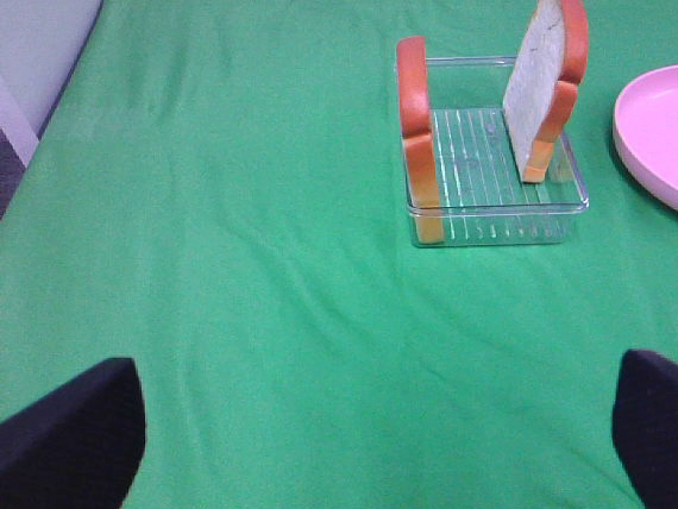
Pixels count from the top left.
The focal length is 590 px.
the gripped bread slice at (551, 63) up/down from approach axis (gripper frame):
4.0 cm up.
forward fingertip travel left to the gripped bread slice at (551, 63):
35.2 cm.
